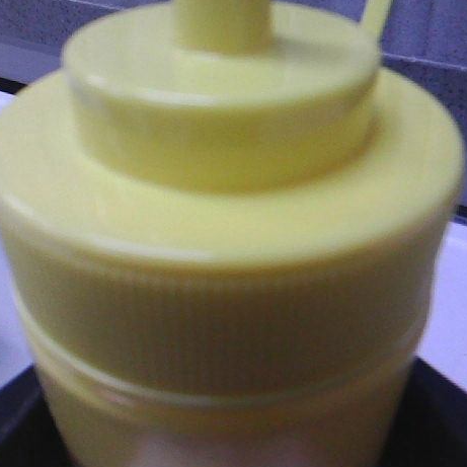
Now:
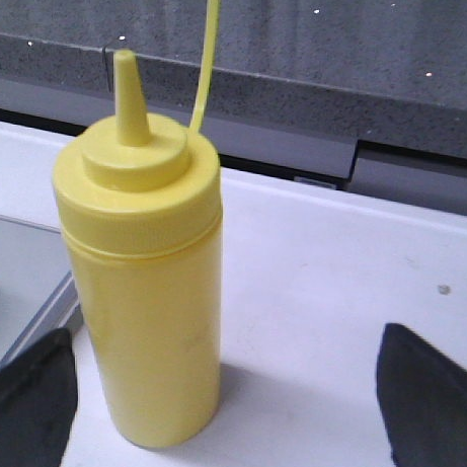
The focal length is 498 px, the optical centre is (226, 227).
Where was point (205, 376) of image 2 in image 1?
out of view
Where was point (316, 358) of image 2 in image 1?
out of view
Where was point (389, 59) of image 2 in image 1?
out of view
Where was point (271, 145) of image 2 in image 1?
hidden
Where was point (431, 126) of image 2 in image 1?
out of view
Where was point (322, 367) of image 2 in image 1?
out of view
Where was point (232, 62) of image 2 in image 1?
hidden
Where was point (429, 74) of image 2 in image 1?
out of view
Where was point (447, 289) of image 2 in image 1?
out of view
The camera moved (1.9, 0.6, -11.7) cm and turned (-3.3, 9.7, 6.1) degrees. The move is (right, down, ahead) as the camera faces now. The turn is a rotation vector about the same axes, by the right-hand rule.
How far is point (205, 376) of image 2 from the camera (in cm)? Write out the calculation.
In image 1: out of view, so can't triangulate
Depth ~ 24.0 cm
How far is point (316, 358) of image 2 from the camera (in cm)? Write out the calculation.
In image 1: out of view, so can't triangulate
Depth ~ 31.0 cm
